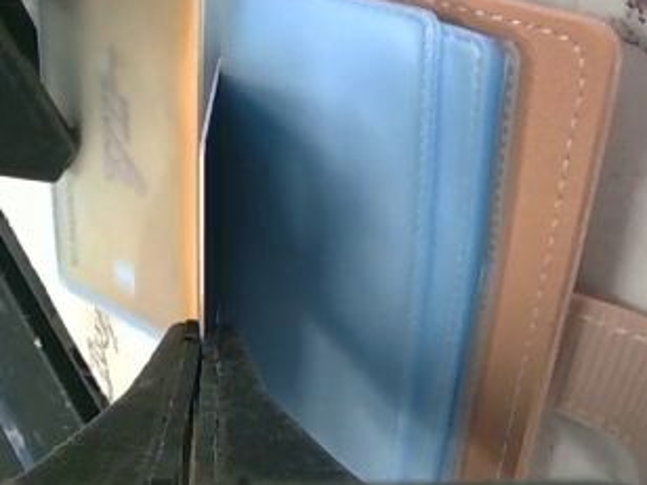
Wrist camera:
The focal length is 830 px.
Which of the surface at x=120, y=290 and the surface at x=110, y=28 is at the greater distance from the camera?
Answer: the surface at x=120, y=290
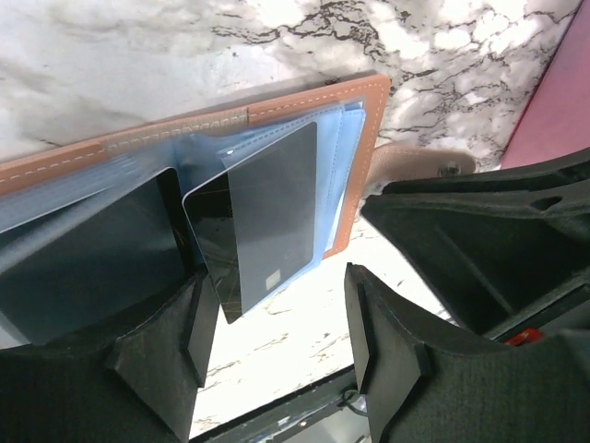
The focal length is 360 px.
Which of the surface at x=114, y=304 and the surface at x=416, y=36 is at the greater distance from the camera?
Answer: the surface at x=416, y=36
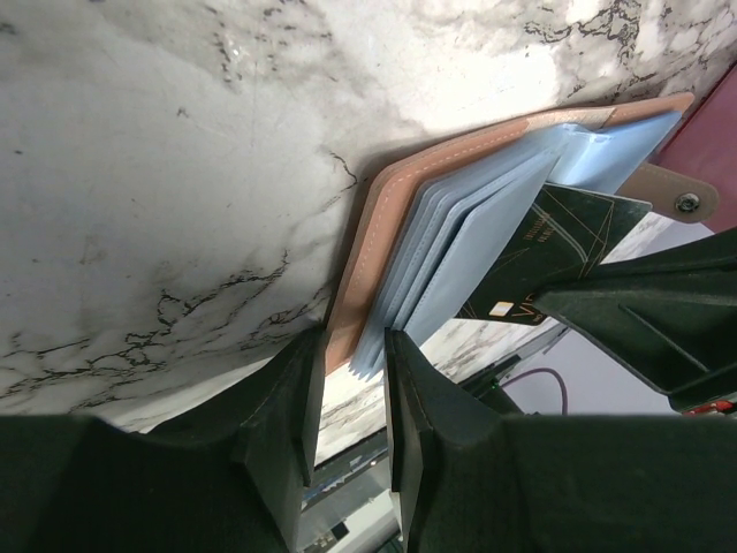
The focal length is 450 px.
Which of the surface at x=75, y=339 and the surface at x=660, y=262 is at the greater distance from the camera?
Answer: the surface at x=660, y=262
